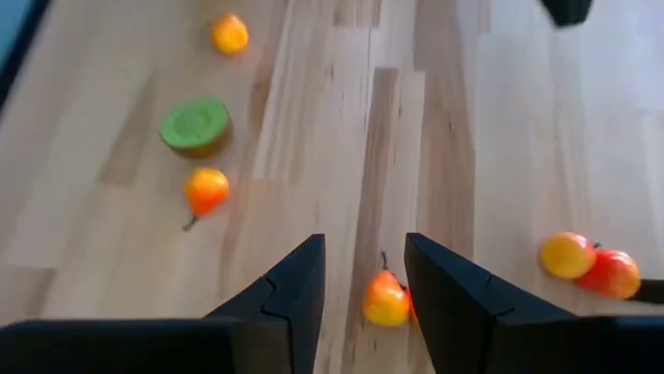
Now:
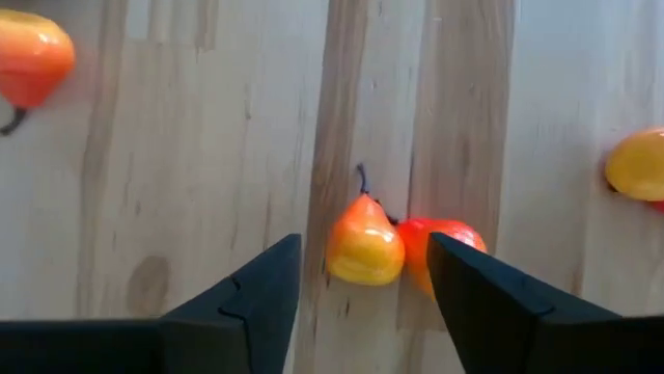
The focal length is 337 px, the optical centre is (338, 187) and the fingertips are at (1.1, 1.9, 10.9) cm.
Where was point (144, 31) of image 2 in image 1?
[262, 174]
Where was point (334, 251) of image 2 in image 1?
[366, 303]
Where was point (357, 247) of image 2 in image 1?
[381, 301]
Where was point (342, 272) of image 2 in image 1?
[372, 316]
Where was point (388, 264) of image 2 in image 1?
[400, 312]
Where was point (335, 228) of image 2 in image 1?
[367, 288]
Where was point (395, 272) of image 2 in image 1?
[404, 318]
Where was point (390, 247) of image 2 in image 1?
[401, 302]
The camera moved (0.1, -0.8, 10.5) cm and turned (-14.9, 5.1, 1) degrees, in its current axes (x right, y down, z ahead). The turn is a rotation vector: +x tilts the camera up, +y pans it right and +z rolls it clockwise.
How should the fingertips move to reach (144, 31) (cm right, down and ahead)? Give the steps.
Match in image 1: (262, 174)
Lens distortion: small
With the camera's turn undone = (262, 174) rotated by (14.9, -5.1, -1) degrees = (224, 83)
Parallax in x = 224 − 144 = 80 px
Pixels from centre = 224 − 338 = -114 px
Depth = (focal length × move right − pixels from centre × move ahead) ÷ parallax = (337 × 0.1 − (-114) × 10.5) ÷ 80 = (33.7 − (-1197)) ÷ 80 = 1230.7 ÷ 80 = 15.4 cm
Right of the camera ≈ -9.0 cm
Down from the camera ≈ -7.2 cm
From the fingertips = (right, down, depth) − fingertips = (-9.0, -7.2, 15.4) − (1.1, 1.9, 10.9) = (-10.1, -9.1, 4.5) cm
Is that point where the fingertips would close? no
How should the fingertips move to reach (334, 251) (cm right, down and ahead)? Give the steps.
Match in image 1: (366, 303)
Lens distortion: small
With the camera's turn undone = (366, 303) rotated by (14.9, -5.1, -1) degrees = (336, 211)
Parallax in y = 211 − 251 = -40 px
Pixels from centre = 211 − 187 = 24 px
Depth = (focal length × move down − pixels from centre × move ahead) ÷ parallax = (337 × (-0.8) − 24 × 10.5) ÷ (-40) = (-269.6 − 252) ÷ (-40) = -521.6 ÷ (-40) = 13.0 cm
Right of the camera = (x − centre x) × depth ÷ focal length = (334 − 338) × 13.0 ÷ 337 = -0.2 cm
Down from the camera = (y − centre y) × depth ÷ focal length = (251 − 187) × 13.0 ÷ 337 = 2.5 cm
From the fingertips = (right, down, depth) − fingertips = (-0.2, 2.5, 13.0) − (1.1, 1.9, 10.9) = (-1.3, 0.6, 2.1) cm
Is that point where the fingertips would close? no
